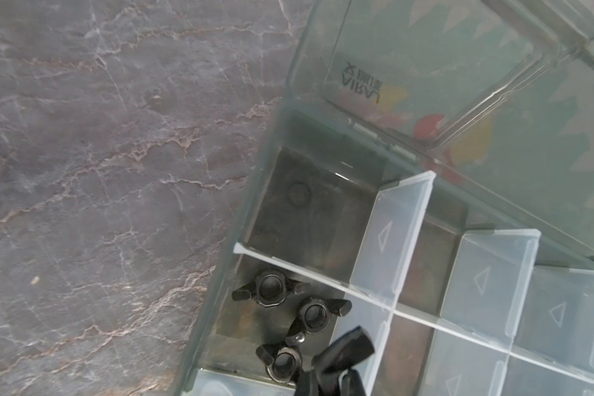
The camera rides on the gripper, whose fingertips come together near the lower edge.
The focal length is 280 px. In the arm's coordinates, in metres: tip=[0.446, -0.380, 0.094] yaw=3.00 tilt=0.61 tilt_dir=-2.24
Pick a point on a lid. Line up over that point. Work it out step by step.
Lid: at (529, 117)
Where the gripper would land: (327, 389)
Offset right in the picture ≈ 0.191 m
Offset up in the picture ≈ 0.139 m
Picture right, in the arm's axes = (cos(yaw), sin(yaw)) = (cos(3.00), sin(3.00)) = (-0.990, 0.141)
Picture up, in the arm's axes = (-sin(yaw), cos(yaw)) = (-0.141, -0.990)
Move = offset right * picture right + offset up * picture up = 0.191 * (-0.990, 0.141) + 0.139 * (-0.141, -0.990) = (-0.209, -0.111) m
Goal = tip + move = (0.446, -0.380) + (-0.209, -0.111) = (0.237, -0.491) m
Distance to move = sqrt((-0.209)^2 + (-0.111)^2) = 0.237 m
Lined up before moving (within 0.02 m)? 0.237 >= 0.02, so no
